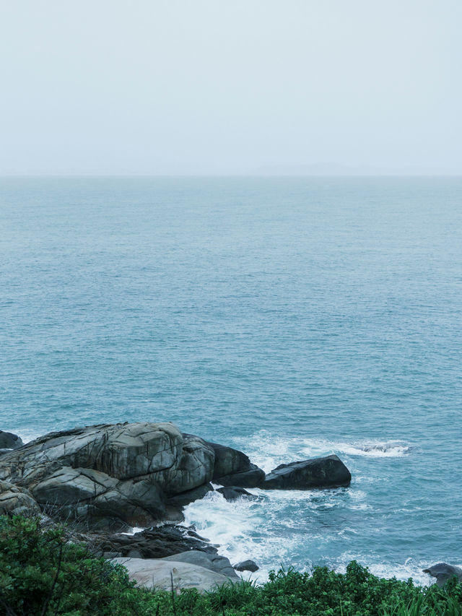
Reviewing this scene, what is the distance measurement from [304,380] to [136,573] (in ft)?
128

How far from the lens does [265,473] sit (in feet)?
170

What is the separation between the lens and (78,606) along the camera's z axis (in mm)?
19375

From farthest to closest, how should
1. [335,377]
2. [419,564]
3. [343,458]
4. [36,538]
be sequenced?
[335,377]
[343,458]
[419,564]
[36,538]

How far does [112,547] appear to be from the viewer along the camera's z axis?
37.9 m

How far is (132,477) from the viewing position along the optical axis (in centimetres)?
4622

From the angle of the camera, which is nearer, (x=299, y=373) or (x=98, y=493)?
(x=98, y=493)

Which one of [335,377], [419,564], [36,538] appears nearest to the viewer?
[36,538]

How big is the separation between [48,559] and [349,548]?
2826 centimetres

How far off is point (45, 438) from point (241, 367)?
27431 millimetres

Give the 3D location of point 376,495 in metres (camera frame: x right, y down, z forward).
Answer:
(11.35, 14.59, 49.25)

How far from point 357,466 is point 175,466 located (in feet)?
52.2

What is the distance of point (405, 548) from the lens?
1693 inches

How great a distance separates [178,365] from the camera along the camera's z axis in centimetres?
7294

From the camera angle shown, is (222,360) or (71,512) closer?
(71,512)

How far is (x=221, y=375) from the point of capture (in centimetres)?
6975

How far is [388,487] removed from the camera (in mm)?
50156

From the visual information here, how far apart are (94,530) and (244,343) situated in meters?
40.0

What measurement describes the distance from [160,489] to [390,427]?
23506 millimetres

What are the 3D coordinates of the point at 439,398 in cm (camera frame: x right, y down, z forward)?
(2127, 919, 6425)

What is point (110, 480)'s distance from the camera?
45.4m

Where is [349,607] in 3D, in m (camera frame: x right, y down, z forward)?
(4.20, 10.66, 22.47)

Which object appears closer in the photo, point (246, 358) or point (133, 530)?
point (133, 530)
